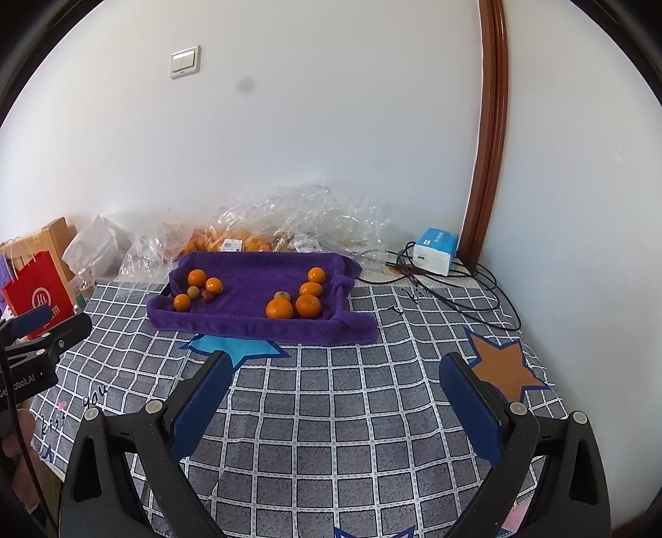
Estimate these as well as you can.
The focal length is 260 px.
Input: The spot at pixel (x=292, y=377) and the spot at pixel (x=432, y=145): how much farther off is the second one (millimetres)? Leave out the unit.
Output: 237
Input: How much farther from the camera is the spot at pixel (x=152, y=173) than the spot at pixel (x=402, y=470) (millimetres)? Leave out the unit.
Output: 330
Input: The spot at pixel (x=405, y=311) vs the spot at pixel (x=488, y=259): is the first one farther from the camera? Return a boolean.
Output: false
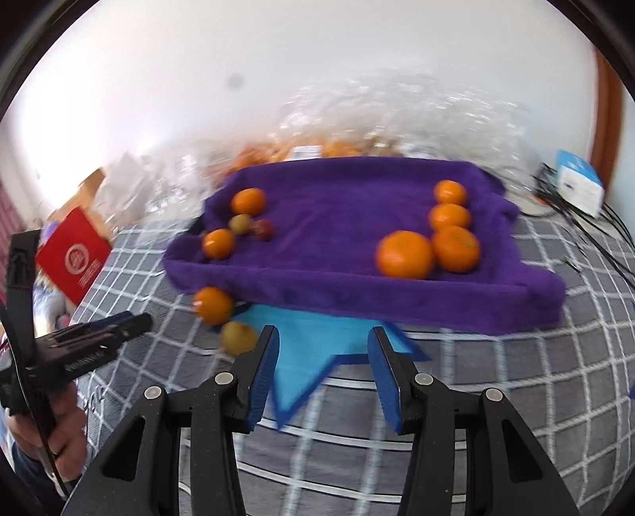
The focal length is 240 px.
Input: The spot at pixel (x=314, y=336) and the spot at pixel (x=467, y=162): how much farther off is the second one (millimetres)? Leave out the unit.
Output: 73
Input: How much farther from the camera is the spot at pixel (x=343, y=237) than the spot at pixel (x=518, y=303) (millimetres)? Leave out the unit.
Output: 108
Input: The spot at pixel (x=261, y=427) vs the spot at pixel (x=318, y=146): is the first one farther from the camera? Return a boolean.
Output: false
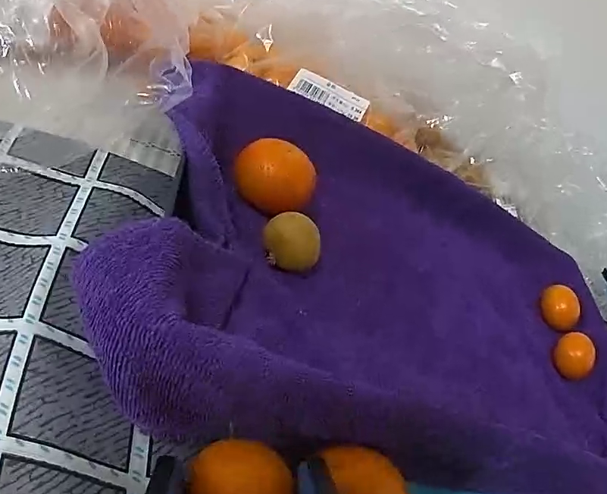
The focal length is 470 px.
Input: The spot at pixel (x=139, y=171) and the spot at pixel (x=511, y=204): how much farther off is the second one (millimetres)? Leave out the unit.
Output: 169
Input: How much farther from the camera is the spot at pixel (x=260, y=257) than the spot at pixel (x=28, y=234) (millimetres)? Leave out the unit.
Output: 46
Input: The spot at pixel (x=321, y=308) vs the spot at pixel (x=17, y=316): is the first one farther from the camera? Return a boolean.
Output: true
